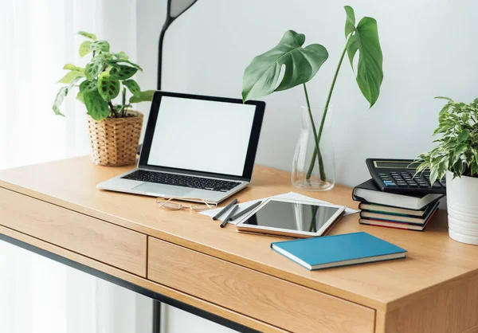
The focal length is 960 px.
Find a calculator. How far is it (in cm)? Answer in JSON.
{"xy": [403, 177], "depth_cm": 184.0}
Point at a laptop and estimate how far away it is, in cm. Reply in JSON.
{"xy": [194, 148], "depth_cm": 214.7}
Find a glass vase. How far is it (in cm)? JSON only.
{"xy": [312, 156], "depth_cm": 204.2}
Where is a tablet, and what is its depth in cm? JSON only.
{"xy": [291, 218], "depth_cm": 181.7}
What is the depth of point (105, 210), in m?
1.879
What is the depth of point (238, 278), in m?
1.684
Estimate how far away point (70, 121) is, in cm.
246.2
